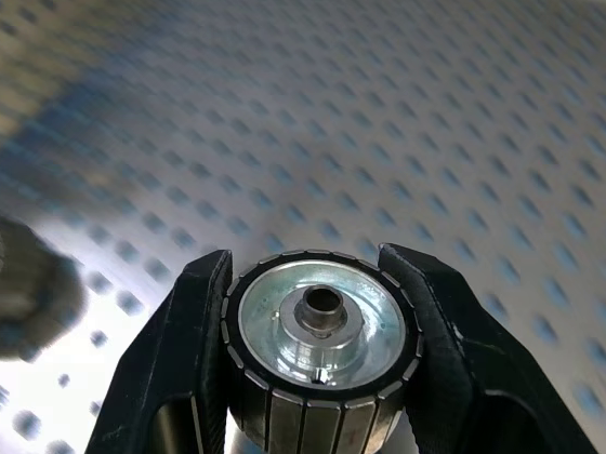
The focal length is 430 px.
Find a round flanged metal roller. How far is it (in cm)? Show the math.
Position in the image: (321, 335)
Opposite edges: (228, 359), (419, 359)
Apparent span = 419 - 228 = 191 px
True span ~ 3.2 cm
Depth = focal length * true span / apparent span = 430 * 3.2 / 191 = 7.2 cm
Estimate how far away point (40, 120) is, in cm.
20.4
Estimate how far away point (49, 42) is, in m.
0.233
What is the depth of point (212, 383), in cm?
6.6
